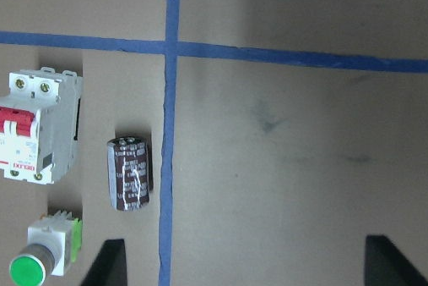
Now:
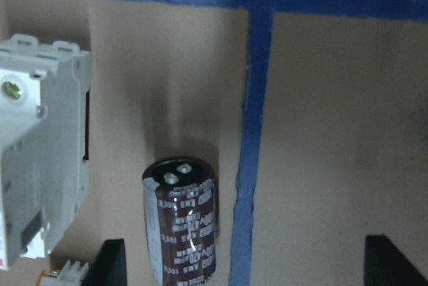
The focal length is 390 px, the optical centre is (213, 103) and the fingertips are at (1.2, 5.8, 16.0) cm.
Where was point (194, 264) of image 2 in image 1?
[134, 193]
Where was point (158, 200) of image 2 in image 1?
[115, 152]
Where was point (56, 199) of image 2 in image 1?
[59, 152]
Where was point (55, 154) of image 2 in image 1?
[61, 125]
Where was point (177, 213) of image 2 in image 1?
[125, 158]
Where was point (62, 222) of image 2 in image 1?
[60, 170]
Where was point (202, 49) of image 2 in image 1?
[141, 75]
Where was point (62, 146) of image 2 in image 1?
[65, 124]
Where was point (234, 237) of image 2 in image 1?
[162, 188]
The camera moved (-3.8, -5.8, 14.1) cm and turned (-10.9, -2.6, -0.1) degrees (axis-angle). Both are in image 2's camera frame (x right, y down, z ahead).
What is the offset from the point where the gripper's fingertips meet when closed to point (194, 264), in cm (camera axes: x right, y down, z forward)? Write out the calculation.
In image 1: (134, 193)
Lens distortion: small
Corrected for the turn = (134, 193) rotated by (10.9, 2.6, 0.1) degrees = (154, 117)
Shift in y = 117 - 264 = -147 px
Pixels from centre = 117 - 103 = 14 px
Depth = (focal length * move down - pixels from centre * move ahead) / shift = (390 * (-5.8) - 14 * 14.1) / (-147) = (-2262 - 197.4) / (-147) = -2459.4 / (-147) = 16.7 cm
Right of the camera = (x - centre x) * depth / focal length = (194 - 213) * 16.7 / 390 = -0.8 cm
Down from the camera = (y - centre y) * depth / focal length = (264 - 103) * 16.7 / 390 = 6.9 cm
From the fingertips = (right, down, depth) - fingertips = (-0.8, 6.9, 16.7) - (1.2, 5.8, 16.0) = (-2.0, 1.1, 0.7) cm
Between the fingers? maybe
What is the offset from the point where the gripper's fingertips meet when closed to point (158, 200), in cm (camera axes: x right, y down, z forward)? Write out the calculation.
In image 1: (115, 152)
Lens distortion: small
Corrected for the turn = (115, 152) rotated by (10.9, 2.6, 0.1) degrees = (134, 77)
Shift in y = 77 - 200 = -123 px
Pixels from centre = 77 - 103 = -26 px
Depth = (focal length * move down - pixels from centre * move ahead) / shift = (390 * (-5.8) - (-26) * 14.1) / (-123) = (-2262 - (-366.6)) / (-123) = -1895.4 / (-123) = 15.4 cm
Right of the camera = (x - centre x) * depth / focal length = (158 - 213) * 15.4 / 390 = -2.2 cm
Down from the camera = (y - centre y) * depth / focal length = (200 - 103) * 15.4 / 390 = 3.8 cm
From the fingertips = (right, down, depth) - fingertips = (-2.2, 3.8, 15.4) - (1.2, 5.8, 16.0) = (-3.4, -2.0, -0.6) cm
Between the fingers? no
